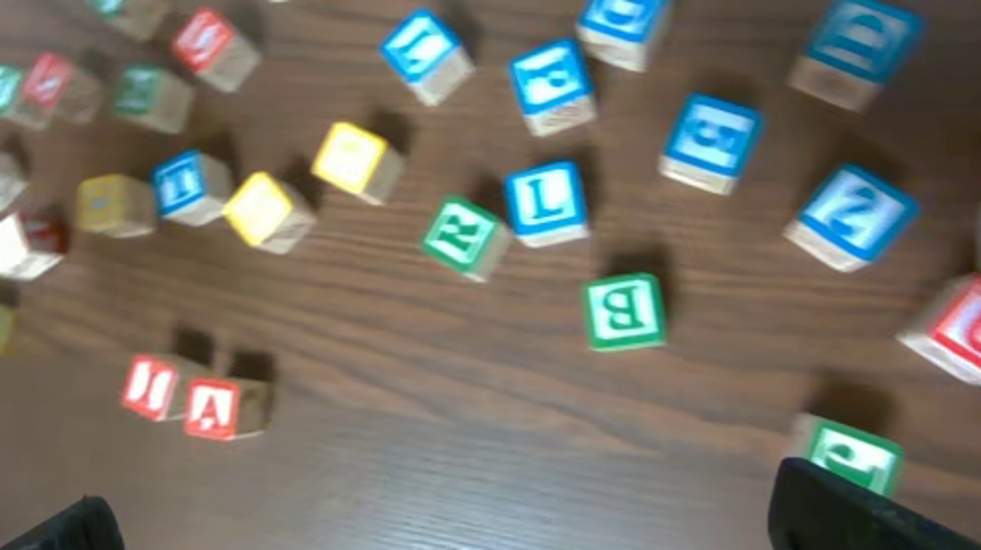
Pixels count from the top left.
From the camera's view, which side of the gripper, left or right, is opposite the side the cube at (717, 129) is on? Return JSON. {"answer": "left"}
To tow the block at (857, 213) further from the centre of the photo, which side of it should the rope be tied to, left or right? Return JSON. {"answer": "right"}
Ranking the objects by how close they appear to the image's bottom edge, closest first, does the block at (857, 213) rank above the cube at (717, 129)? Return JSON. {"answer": "yes"}
